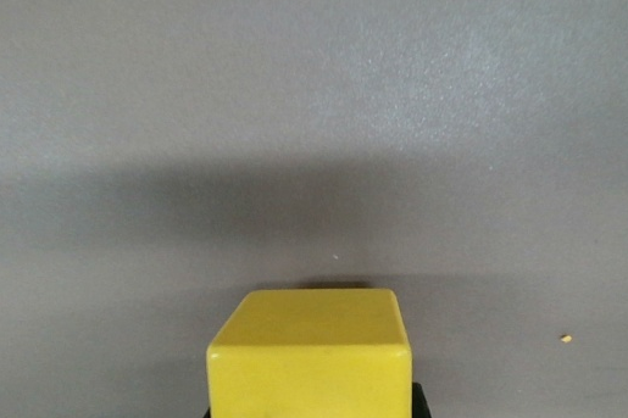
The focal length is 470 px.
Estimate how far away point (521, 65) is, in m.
0.155
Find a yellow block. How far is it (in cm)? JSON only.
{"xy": [309, 367], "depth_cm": 11.5}
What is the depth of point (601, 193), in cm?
16.4
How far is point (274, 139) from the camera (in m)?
0.161
